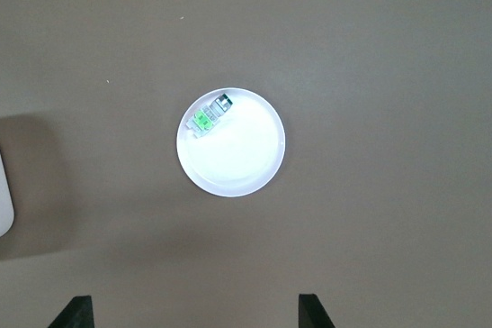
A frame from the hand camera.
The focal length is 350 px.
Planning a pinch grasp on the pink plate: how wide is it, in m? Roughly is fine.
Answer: 0.19
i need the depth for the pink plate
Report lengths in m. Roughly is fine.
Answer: 0.61
